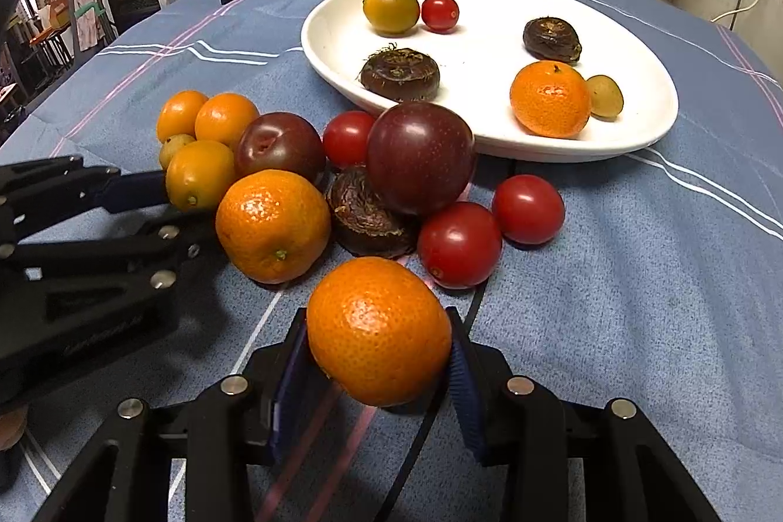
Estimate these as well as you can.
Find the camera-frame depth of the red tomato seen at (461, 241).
0.117 m
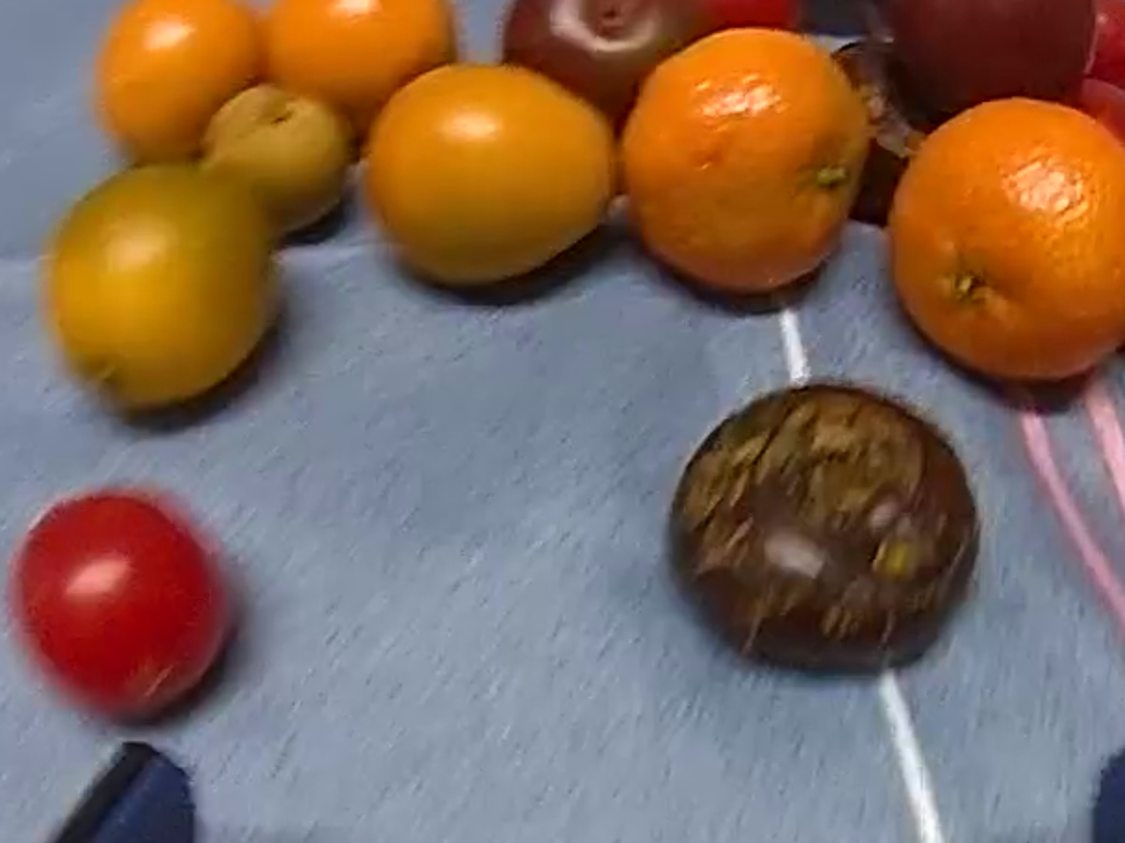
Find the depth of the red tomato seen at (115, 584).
0.131 m
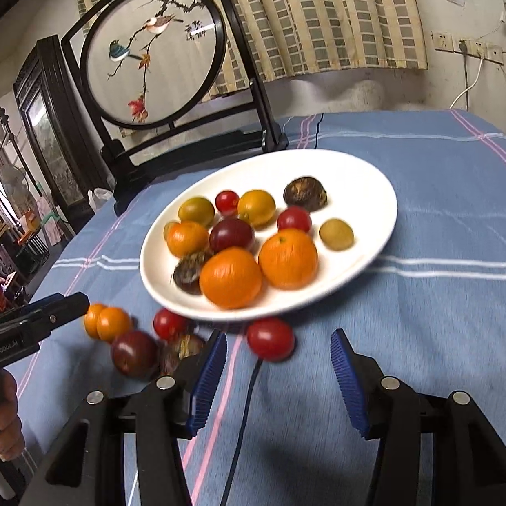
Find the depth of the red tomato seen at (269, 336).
0.147 m
